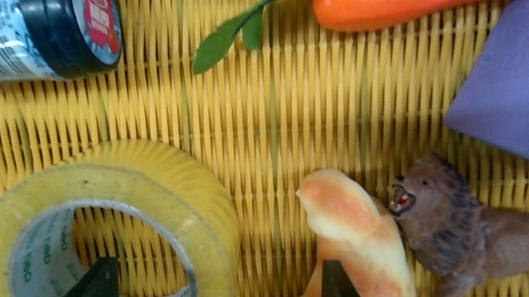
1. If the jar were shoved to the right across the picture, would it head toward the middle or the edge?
the middle
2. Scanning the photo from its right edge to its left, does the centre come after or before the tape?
before
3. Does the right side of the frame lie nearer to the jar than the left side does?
no
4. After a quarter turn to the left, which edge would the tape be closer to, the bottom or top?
bottom
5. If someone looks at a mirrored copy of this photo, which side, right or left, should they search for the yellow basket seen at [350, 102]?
left
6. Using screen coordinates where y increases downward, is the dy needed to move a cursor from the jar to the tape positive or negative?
positive
